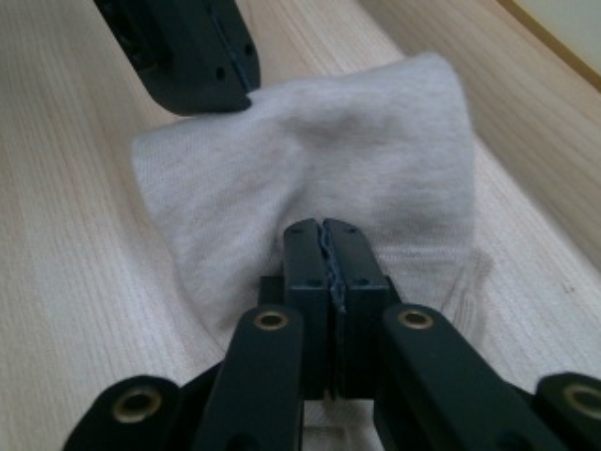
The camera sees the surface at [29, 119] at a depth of 15.2 centimeters.
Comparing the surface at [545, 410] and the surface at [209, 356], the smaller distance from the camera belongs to the surface at [545, 410].
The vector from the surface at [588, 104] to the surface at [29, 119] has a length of 20.0 centimeters.
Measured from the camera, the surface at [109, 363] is 11.5 centimeters away.
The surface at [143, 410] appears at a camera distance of 5.1 centimeters.
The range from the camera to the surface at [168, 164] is 8.2 centimeters.
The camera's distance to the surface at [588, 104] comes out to 13.8 centimeters.
